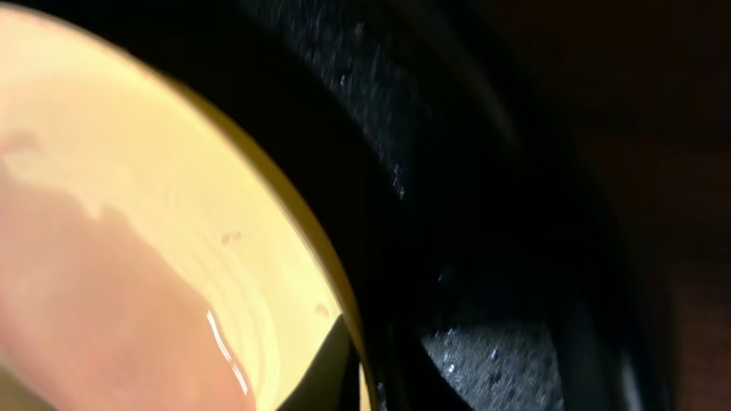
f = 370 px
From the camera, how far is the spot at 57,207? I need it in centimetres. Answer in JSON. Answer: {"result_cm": 11.5}
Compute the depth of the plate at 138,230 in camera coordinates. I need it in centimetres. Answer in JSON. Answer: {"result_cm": 10.7}
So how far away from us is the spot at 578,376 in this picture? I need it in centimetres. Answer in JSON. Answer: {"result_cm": 8.5}
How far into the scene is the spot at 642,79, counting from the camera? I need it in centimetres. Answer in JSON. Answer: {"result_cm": 6.6}
